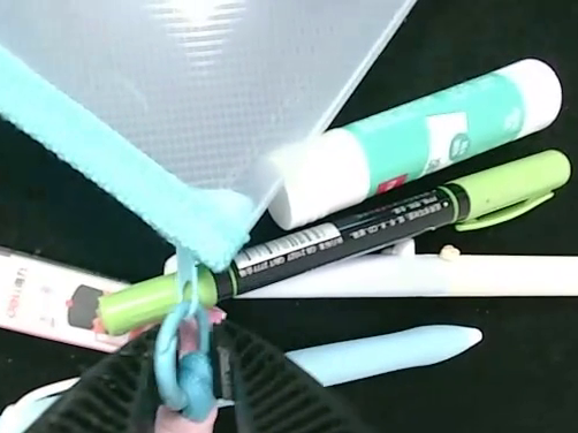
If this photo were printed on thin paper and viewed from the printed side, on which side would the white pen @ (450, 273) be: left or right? Right.
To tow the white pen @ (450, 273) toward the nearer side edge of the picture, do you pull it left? No.
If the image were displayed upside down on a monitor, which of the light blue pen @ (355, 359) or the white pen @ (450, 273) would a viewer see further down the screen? The white pen.
